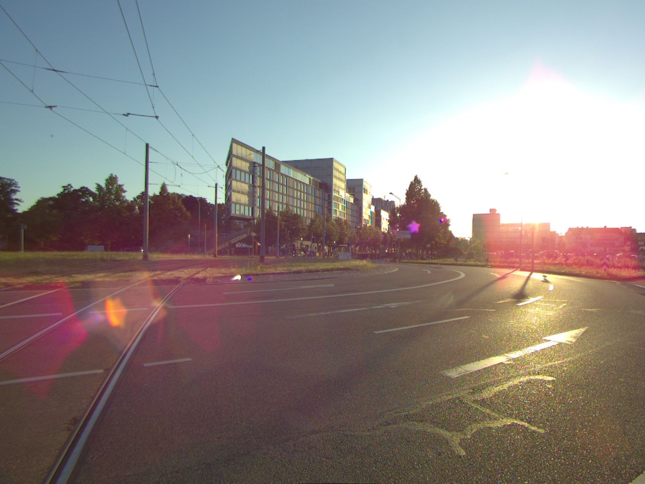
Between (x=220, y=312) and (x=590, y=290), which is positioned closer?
(x=220, y=312)

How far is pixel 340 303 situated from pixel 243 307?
8.07 ft

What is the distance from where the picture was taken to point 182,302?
31.5 feet

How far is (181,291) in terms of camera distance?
11327mm

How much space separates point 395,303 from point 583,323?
4.13 m

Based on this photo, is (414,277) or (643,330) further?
(414,277)

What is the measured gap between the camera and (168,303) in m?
9.35

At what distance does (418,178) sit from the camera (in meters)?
73.4

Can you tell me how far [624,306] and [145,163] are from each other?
30.7 metres

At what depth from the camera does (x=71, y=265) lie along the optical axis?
19.8 metres

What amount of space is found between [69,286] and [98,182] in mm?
64147

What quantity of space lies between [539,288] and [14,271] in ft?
66.1

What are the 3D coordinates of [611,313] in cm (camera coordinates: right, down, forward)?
(723, 171, 958)

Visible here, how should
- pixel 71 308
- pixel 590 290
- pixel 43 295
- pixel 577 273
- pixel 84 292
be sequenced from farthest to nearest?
1. pixel 577 273
2. pixel 590 290
3. pixel 84 292
4. pixel 43 295
5. pixel 71 308

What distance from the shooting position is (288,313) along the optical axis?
851cm

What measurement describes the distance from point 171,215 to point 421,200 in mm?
44666

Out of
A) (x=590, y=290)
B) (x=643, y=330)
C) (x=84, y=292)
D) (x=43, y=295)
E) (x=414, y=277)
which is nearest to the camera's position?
(x=643, y=330)

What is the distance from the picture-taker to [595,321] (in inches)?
327

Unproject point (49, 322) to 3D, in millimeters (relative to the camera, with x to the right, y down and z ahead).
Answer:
(-4912, 1392, 7398)

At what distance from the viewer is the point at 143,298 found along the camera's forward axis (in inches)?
397

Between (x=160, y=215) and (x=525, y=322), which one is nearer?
(x=525, y=322)

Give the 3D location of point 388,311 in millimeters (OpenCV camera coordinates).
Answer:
(1536, 1530, 9071)

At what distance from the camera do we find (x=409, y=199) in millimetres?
73353
